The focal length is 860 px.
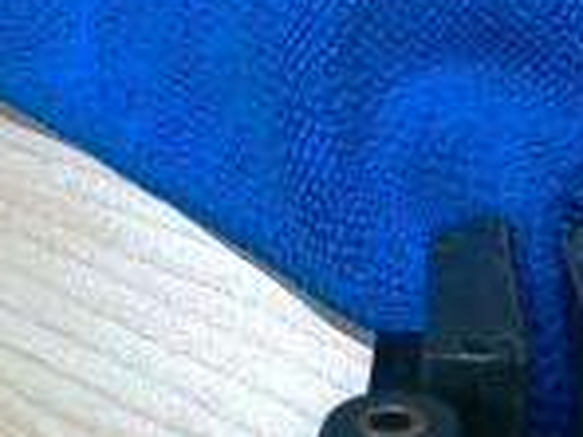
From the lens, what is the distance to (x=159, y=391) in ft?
0.42

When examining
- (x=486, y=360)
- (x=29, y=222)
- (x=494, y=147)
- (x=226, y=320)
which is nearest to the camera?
(x=486, y=360)

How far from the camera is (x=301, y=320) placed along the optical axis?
0.398ft

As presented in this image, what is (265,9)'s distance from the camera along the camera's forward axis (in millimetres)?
138

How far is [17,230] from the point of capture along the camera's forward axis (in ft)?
0.50

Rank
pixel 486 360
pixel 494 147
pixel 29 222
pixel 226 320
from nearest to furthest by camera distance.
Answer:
pixel 486 360 < pixel 494 147 < pixel 226 320 < pixel 29 222

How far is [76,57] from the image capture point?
165 millimetres

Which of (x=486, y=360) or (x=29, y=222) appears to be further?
(x=29, y=222)

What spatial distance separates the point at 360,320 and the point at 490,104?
35mm

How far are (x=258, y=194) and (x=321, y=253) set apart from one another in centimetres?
1.7

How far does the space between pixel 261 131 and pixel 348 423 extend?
69mm

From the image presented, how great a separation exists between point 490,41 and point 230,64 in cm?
4.4

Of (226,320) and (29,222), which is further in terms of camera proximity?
(29,222)

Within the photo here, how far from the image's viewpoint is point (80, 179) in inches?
6.04

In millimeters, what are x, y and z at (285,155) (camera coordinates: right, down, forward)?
(0, -9, 123)

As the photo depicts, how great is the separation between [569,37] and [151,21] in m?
0.08

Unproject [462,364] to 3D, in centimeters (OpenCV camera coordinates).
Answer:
(1.5, 1.2, 7.1)

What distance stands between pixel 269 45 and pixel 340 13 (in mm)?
13

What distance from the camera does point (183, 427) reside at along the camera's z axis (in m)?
0.12

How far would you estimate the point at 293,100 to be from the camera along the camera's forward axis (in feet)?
0.41

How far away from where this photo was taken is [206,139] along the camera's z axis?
13.8 cm

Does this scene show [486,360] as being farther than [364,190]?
No

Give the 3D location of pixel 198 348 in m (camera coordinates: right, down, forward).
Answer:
(-0.013, 0.019, 0.131)
